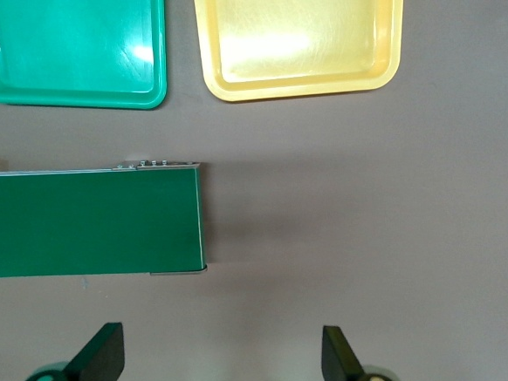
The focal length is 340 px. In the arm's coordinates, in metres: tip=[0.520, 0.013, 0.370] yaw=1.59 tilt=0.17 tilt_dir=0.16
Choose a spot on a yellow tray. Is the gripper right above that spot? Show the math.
Yellow tray: pixel (266, 48)
Spot straight below the gripper: (232, 182)
Error right in the image ~ 0.051 m
Error up in the image ~ 0.189 m
Image right, in the arm's axes = (cos(yaw), sin(yaw)) = (cos(1.59), sin(1.59)) = (-0.019, 1.000)
Image up, in the arm's axes = (-sin(yaw), cos(yaw)) = (-1.000, -0.019)
Move = error right * image right + error up * image up = 0.051 * (-0.019, 1.000) + 0.189 * (-1.000, -0.019) = (-0.190, 0.047) m
New position = tip + move = (0.520, 0.013) + (-0.190, 0.047) = (0.330, 0.060) m
Distance to move = sqrt((-0.190)**2 + 0.047**2) = 0.196 m
Lined up (within 0.02 m)? 0.196 >= 0.02, so no
